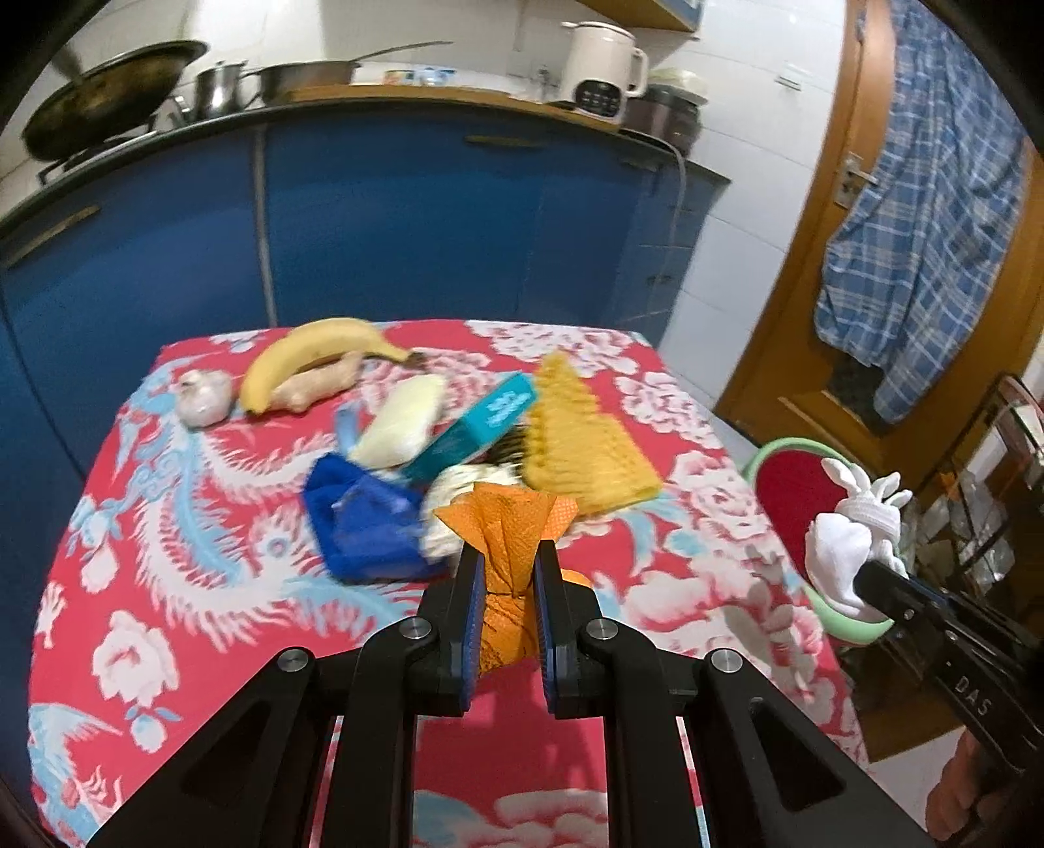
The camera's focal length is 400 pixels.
Based on the photo, the length of the teal box at 502,408 is estimated at 88mm.
From where the picture was taken, the knotted orange cloth at 502,522 is about 118mm away.
Measured point to point, the teal box at 502,408 and the knotted orange cloth at 502,522 are 86mm apart.
